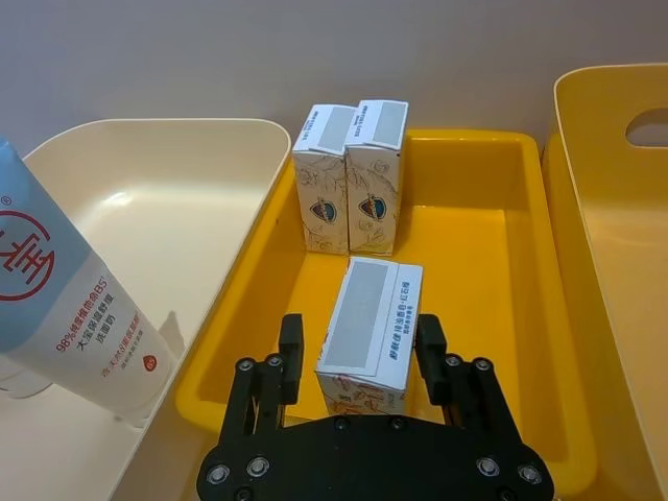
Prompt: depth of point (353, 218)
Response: Around 11.8 in.

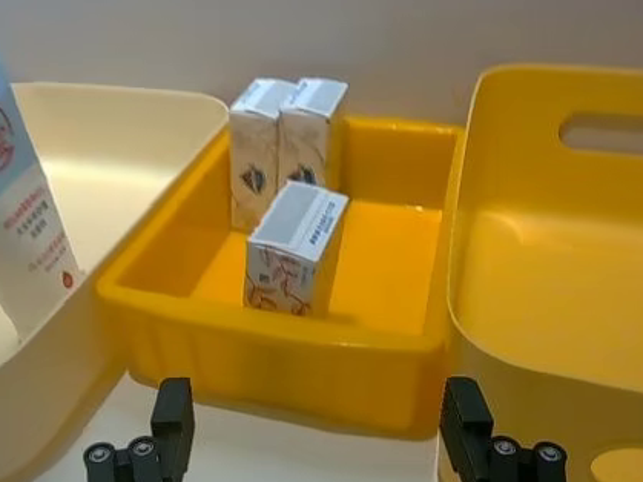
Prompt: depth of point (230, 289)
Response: Around 16.3 in.

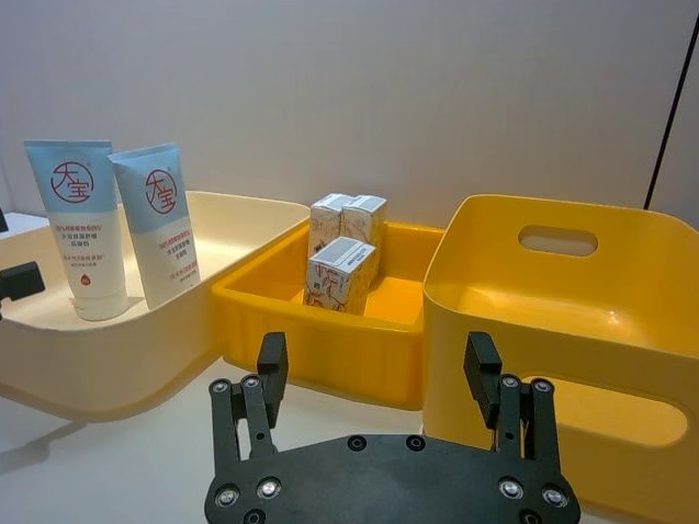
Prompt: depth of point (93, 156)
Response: Around 15.5 in.

